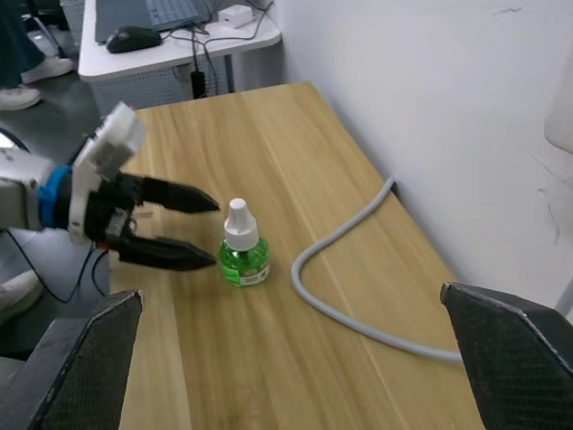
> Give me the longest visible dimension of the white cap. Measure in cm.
about 4.5 centimetres
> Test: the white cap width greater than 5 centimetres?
no
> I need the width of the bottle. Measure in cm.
about 3.7 centimetres
